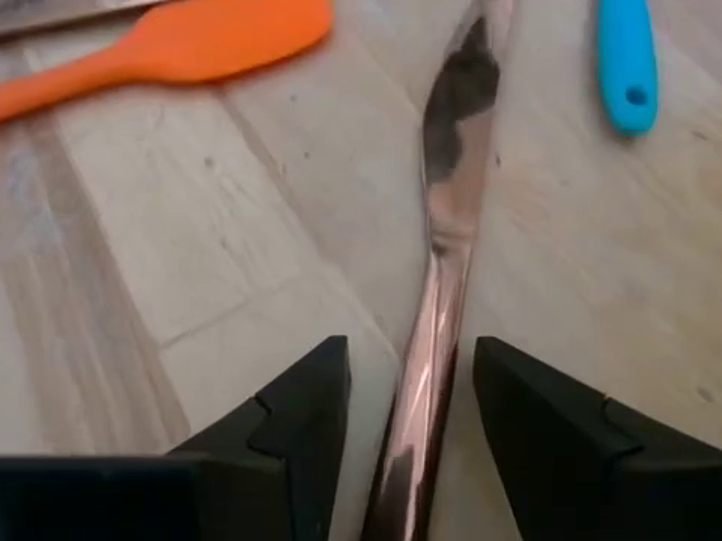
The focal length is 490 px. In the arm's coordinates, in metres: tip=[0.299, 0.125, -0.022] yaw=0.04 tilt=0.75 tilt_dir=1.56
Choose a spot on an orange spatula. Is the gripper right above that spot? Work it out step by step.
Orange spatula: pixel (236, 27)
Spot straight below the gripper: (408, 355)
Offset right in the image ≈ -0.046 m
Offset up in the image ≈ 0.094 m
Image right, in the arm's axes = (cos(yaw), sin(yaw)) = (cos(0.04), sin(0.04)) = (0.999, 0.040)
Image up, in the arm's axes = (-sin(yaw), cos(yaw)) = (-0.040, 0.999)
Move = offset right · image right + offset up · image up = -0.046 · (0.999, 0.040) + 0.094 · (-0.040, 0.999) = (-0.050, 0.092) m
Target = tip + move = (0.299, 0.125) + (-0.050, 0.092) = (0.249, 0.217) m
Length of the move = √((-0.050)² + 0.092²) = 0.105 m
Lined up (within 0.02 m)? 0.105 ≥ 0.02, so no
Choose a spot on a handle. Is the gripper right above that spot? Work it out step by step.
Handle: pixel (624, 32)
Spot straight below the gripper: (408, 355)
Offset right in the image ≈ 0.066 m
Offset up in the image ≈ 0.093 m
Image right, in the arm's axes = (cos(yaw), sin(yaw)) = (cos(0.04), sin(0.04)) = (0.999, 0.040)
Image up, in the arm's axes = (-sin(yaw), cos(yaw)) = (-0.040, 0.999)
Move = offset right · image right + offset up · image up = 0.066 · (0.999, 0.040) + 0.093 · (-0.040, 0.999) = (0.062, 0.096) m
Target = tip + move = (0.299, 0.125) + (0.062, 0.096) = (0.361, 0.221) m
Length of the move = √(0.062² + 0.096²) = 0.114 m
Lined up (within 0.02 m)? 0.114 ≥ 0.02, so no
